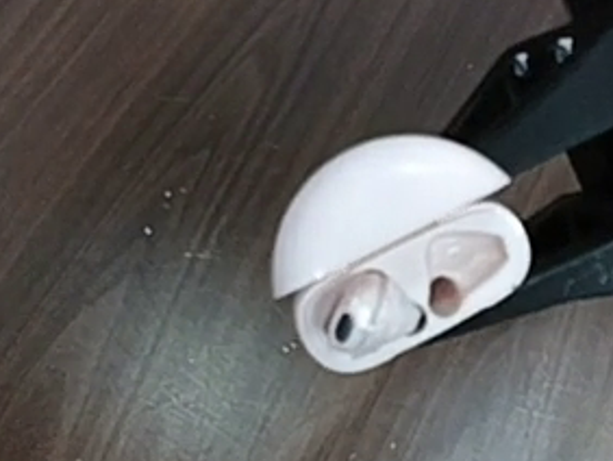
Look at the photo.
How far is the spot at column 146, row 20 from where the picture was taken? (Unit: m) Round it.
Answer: around 0.41 m
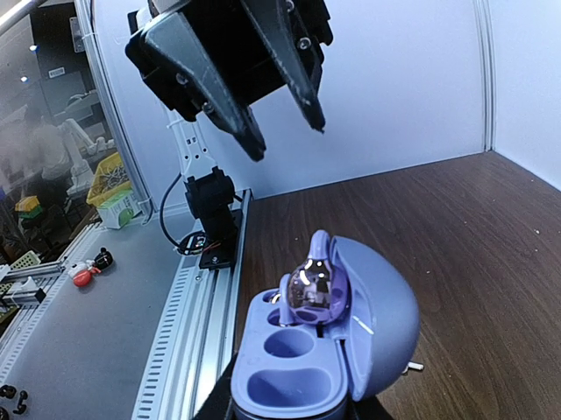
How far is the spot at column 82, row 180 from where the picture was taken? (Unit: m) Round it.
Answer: around 1.12 m
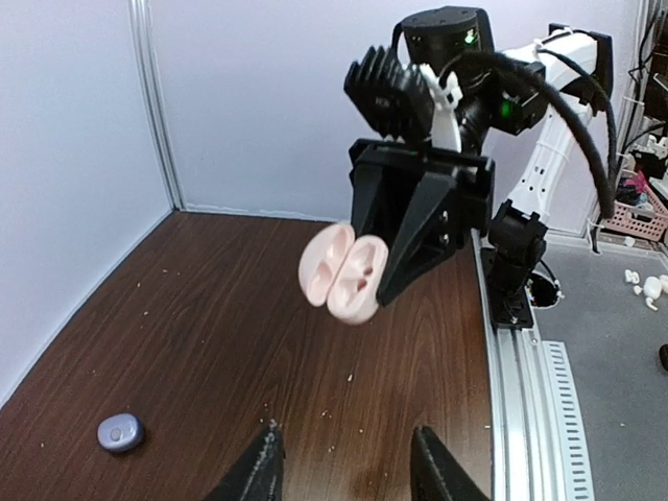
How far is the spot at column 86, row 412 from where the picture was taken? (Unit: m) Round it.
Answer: around 0.37 m
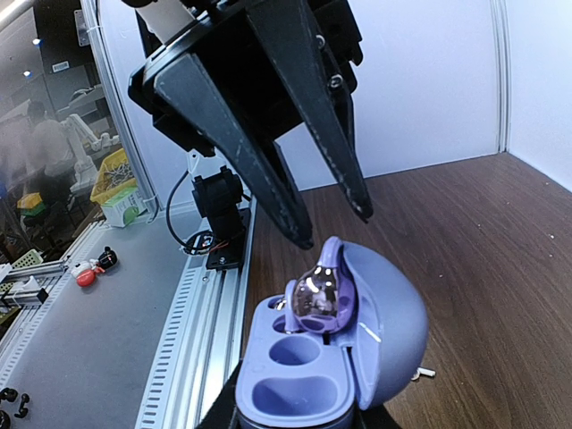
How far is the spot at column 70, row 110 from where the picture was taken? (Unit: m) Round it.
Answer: around 0.70 m
